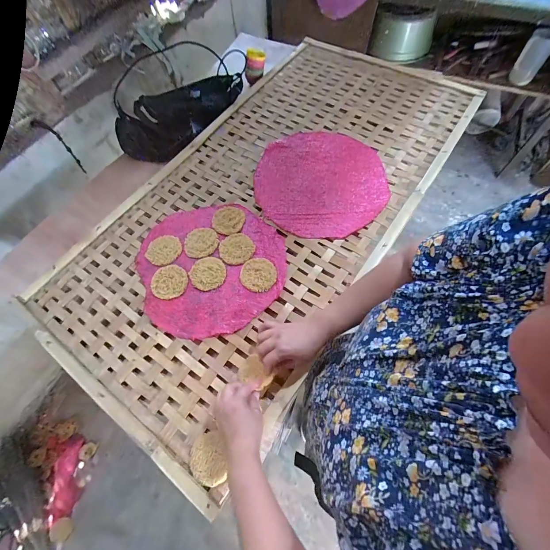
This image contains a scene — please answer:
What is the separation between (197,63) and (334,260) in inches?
39.80

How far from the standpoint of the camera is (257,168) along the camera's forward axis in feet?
2.495

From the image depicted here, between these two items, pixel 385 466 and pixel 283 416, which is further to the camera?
pixel 283 416

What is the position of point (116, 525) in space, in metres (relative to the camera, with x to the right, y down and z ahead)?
(-0.573, 0.904, 1.016)

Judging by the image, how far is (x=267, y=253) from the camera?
25.53 inches

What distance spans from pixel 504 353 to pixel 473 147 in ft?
6.552

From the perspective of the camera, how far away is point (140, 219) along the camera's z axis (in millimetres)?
714

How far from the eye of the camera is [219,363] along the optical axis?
555 millimetres

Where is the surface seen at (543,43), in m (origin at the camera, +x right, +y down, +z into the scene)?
(1.043, -0.900, 1.094)

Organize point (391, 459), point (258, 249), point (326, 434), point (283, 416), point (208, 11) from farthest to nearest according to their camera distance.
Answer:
point (208, 11) > point (258, 249) > point (283, 416) > point (326, 434) > point (391, 459)

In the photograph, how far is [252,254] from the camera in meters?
0.643

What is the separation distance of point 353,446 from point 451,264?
0.708 ft

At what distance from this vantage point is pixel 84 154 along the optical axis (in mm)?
1026

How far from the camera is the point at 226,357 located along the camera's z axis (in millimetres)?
558

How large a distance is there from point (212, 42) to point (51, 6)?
0.702 m

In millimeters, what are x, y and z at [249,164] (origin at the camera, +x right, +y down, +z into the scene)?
(-71, -301, 769)

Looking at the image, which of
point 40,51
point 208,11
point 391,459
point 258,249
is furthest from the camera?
point 208,11

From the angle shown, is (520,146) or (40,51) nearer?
(40,51)

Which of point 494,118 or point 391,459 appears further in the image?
point 494,118

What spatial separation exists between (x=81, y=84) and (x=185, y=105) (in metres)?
0.482

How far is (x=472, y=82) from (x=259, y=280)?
1.594 meters

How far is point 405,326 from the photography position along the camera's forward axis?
29.9 cm

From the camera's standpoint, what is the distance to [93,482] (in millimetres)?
1097
